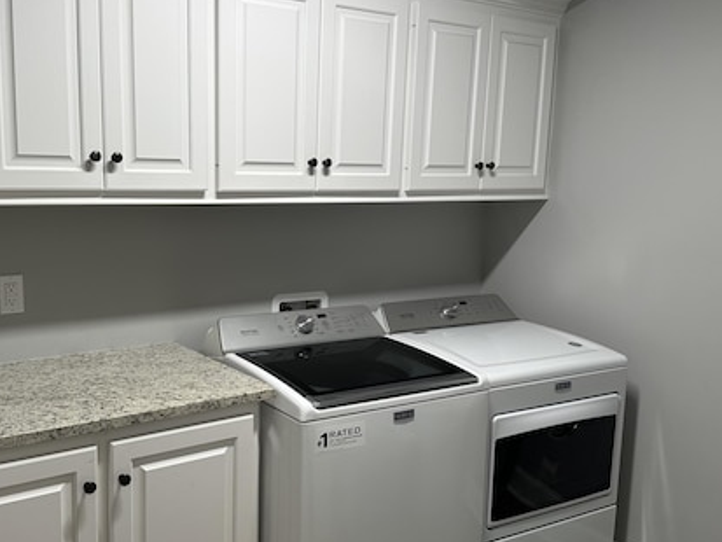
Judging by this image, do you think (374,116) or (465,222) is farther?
(465,222)

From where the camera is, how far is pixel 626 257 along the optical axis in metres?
2.93

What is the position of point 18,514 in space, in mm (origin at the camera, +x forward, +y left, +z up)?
(1684, 781, -556)

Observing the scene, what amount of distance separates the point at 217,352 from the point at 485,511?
982 mm

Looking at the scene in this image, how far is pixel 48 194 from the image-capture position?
6.42ft

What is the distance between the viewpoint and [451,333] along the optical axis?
290cm

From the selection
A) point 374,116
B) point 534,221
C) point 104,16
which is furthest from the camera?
point 534,221

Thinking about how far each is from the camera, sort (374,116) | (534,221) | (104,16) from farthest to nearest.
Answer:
(534,221) → (374,116) → (104,16)

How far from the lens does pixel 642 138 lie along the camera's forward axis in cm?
286

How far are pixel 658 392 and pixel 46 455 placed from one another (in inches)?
83.7

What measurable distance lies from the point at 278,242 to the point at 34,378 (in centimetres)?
102

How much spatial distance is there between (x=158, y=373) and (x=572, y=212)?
5.75ft

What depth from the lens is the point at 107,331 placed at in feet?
7.86

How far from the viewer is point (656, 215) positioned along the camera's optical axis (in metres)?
2.84

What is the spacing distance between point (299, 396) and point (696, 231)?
1.53m

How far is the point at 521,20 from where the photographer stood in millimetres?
2885

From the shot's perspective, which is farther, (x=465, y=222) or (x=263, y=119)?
(x=465, y=222)

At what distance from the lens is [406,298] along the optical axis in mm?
3189

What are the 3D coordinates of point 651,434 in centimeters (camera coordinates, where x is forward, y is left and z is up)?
(290, -105, -60)

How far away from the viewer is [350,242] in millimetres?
2979

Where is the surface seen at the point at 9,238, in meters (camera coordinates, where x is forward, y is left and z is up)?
(2.19, 1.03, 0.10)

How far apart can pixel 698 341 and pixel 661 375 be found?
19 cm
